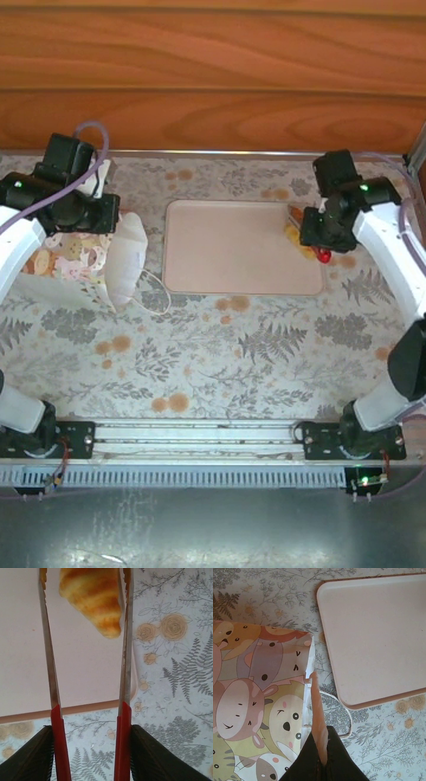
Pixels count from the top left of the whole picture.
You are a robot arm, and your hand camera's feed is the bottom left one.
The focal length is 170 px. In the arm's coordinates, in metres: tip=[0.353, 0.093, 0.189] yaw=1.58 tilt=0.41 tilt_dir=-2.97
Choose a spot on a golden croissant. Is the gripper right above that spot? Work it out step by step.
Golden croissant: at (93, 599)
Going straight down, the gripper lands at: (98, 689)
Error right in the picture ≈ -0.003 m
Error up in the picture ≈ 0.121 m
Picture right, in the arm's axes = (cos(yaw), sin(yaw)) = (cos(1.58), sin(1.58)) = (-0.009, 1.000)
Picture up, in the arm's axes = (-sin(yaw), cos(yaw)) = (-1.000, -0.009)
Move = error right · picture right + error up · picture up = -0.003 · (-0.009, 1.000) + 0.121 · (-1.000, -0.009) = (-0.121, -0.004) m
Target = tip + move = (0.353, 0.093) + (-0.121, -0.004) = (0.232, 0.089) m
Distance to move = √((-0.121)² + (-0.004)²) = 0.121 m
Lined up (within 0.02 m)? 0.121 ≥ 0.02, so no
